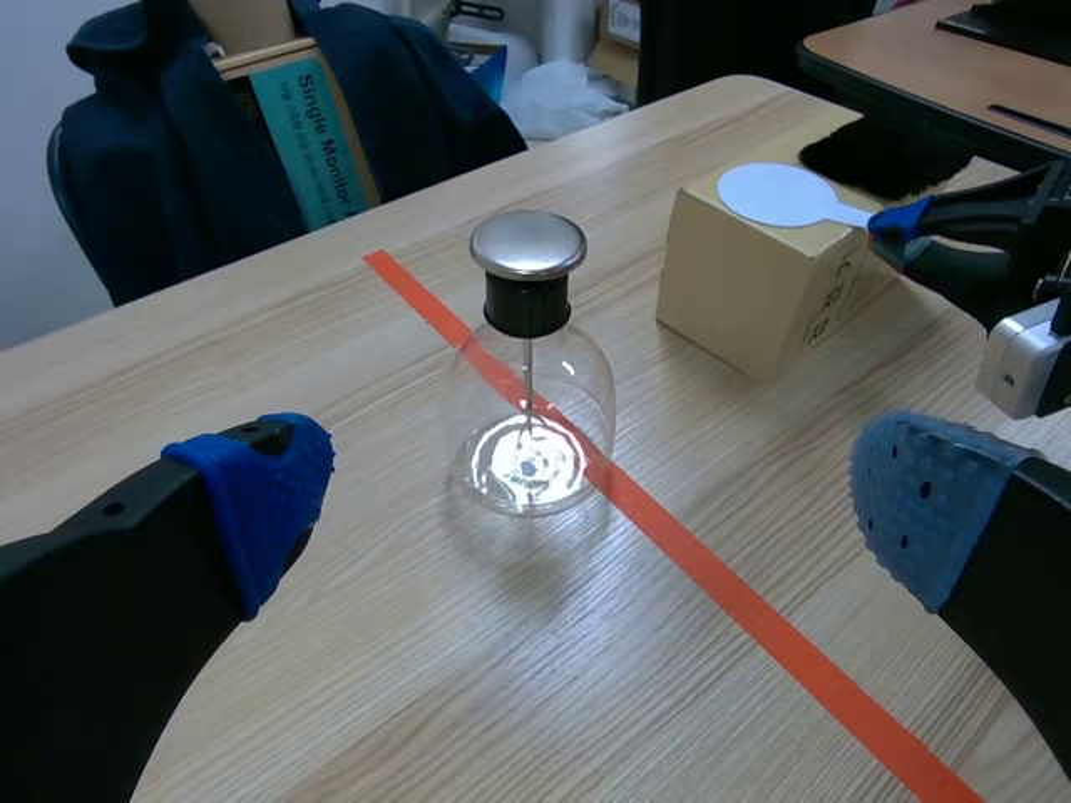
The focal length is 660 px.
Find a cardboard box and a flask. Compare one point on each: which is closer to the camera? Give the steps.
Cardboard box: at (753, 291), depth ≈ 39.5 cm
Flask: at (529, 383), depth ≈ 31.3 cm
Compare the depths: 31.3 < 39.5
Answer: flask
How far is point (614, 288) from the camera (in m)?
0.489
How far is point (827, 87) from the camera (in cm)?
79.2
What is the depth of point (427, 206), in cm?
56.8
